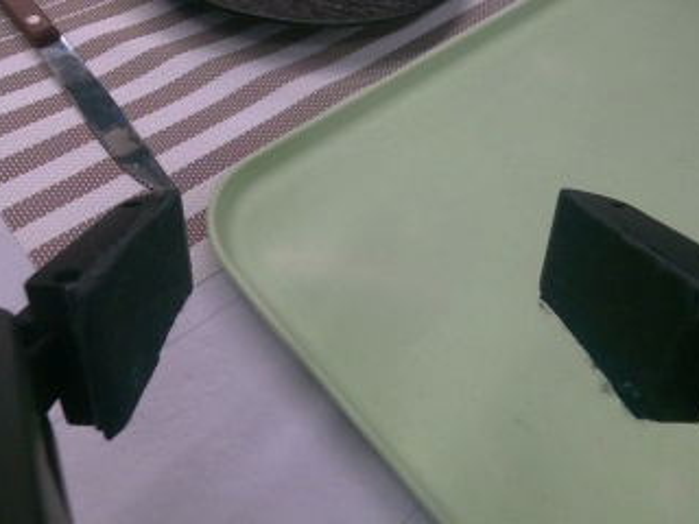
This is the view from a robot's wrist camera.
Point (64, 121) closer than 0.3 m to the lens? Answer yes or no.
yes
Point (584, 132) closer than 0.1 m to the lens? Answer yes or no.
no
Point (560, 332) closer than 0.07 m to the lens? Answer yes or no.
no
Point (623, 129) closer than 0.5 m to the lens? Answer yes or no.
yes
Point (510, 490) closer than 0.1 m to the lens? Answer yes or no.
no
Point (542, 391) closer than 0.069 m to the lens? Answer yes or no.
no
